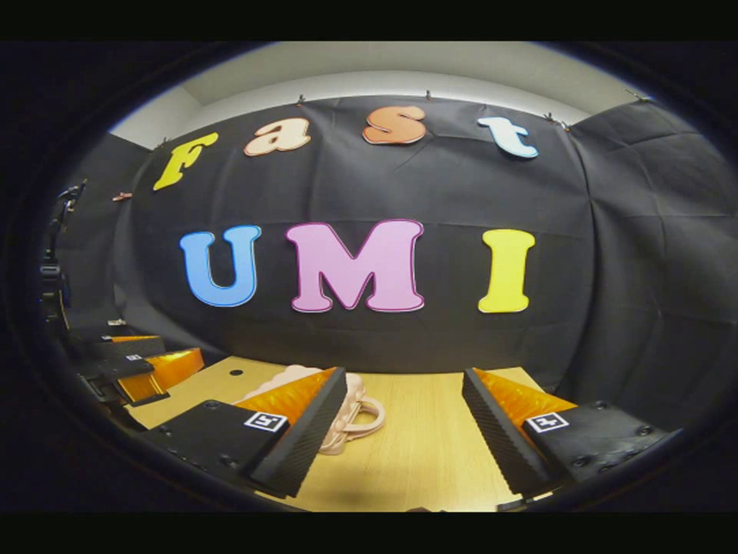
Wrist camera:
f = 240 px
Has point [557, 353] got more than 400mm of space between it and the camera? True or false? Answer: true
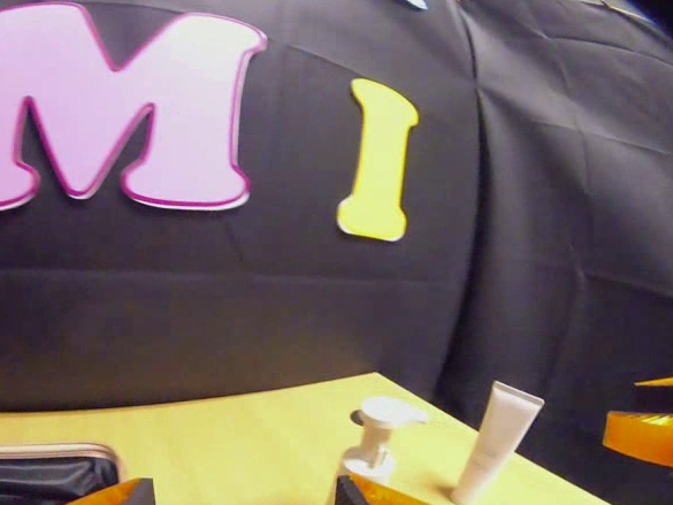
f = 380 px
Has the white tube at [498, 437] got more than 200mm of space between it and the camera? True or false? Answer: true
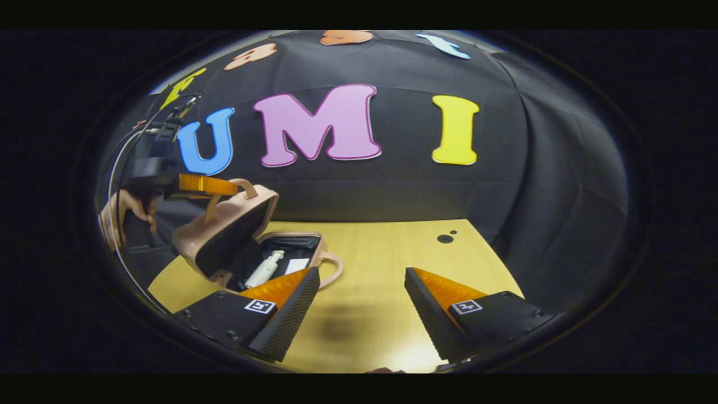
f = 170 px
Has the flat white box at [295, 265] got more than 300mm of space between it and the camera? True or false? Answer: true
